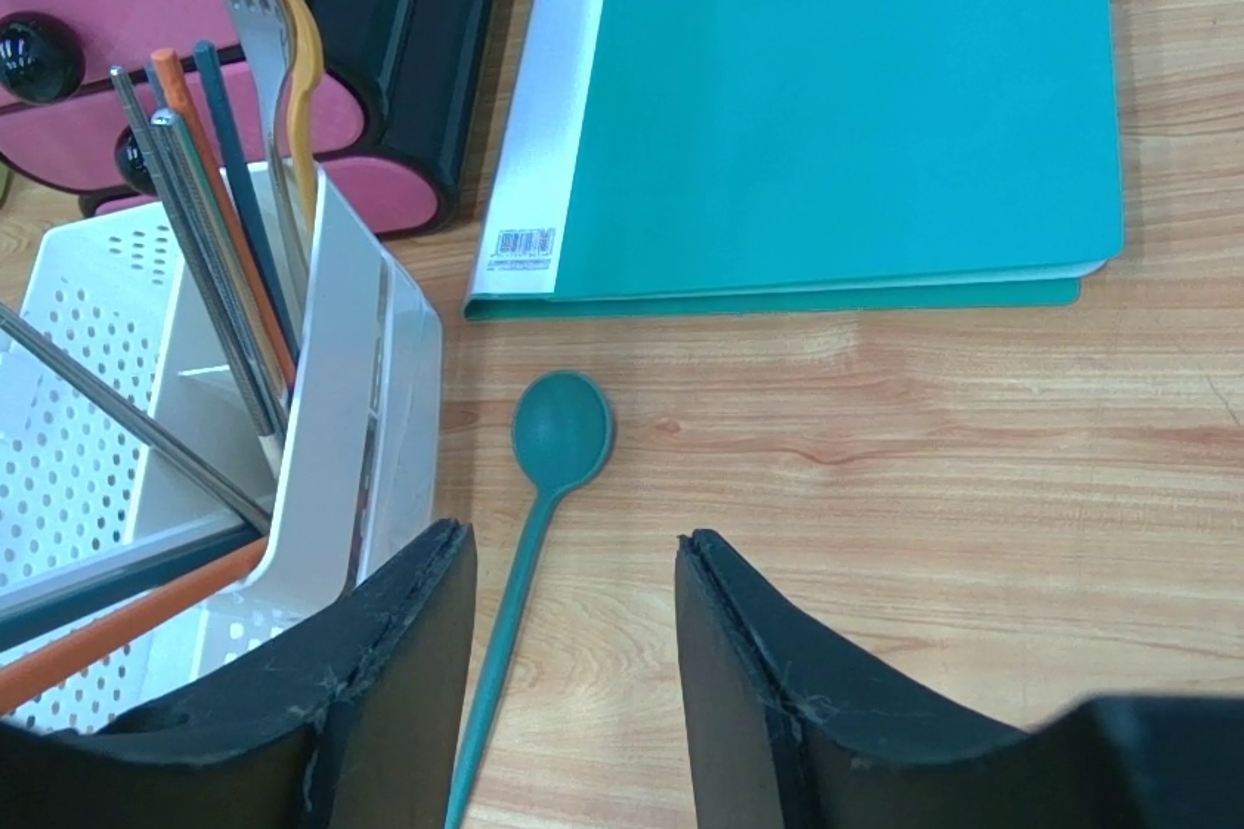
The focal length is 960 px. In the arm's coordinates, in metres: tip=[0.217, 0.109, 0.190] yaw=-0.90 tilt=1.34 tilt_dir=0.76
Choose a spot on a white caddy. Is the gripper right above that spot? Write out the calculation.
White caddy: pixel (374, 414)
Where the gripper would land: (777, 713)
Gap right in the picture ≈ -0.101 m
Gap up in the picture ≈ 0.082 m
Picture right, in the arm's axes = (cos(yaw), sin(yaw)) = (cos(-0.90), sin(-0.90)) = (0.622, -0.783)
Picture up, in the arm's axes = (-sin(yaw), cos(yaw)) = (0.783, 0.622)
Move = gap right × picture right + gap up × picture up = -0.101 × (0.622, -0.783) + 0.082 × (0.783, 0.622) = (0.001, 0.130) m
Target = tip + move = (0.217, 0.109) + (0.001, 0.130) = (0.218, 0.239) m
Distance to move = √(0.001² + 0.130²) = 0.130 m
Lined up (within 0.02 m)? 0.130 ≥ 0.02, so no
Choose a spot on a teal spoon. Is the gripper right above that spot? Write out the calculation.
Teal spoon: pixel (556, 436)
Where the gripper would land: (777, 713)
Gap right in the picture ≈ -0.072 m
Gap up in the picture ≈ 0.104 m
Picture right, in the arm's axes = (cos(yaw), sin(yaw)) = (cos(-0.90), sin(-0.90)) = (0.622, -0.783)
Picture up, in the arm's axes = (-sin(yaw), cos(yaw)) = (0.783, 0.622)
Move = gap right × picture right + gap up × picture up = -0.072 × (0.622, -0.783) + 0.104 × (0.783, 0.622) = (0.037, 0.121) m
Target = tip + move = (0.217, 0.109) + (0.037, 0.121) = (0.254, 0.230) m
Distance to move = √(0.037² + 0.121²) = 0.127 m
Lined up (within 0.02 m)? 0.127 ≥ 0.02, so no
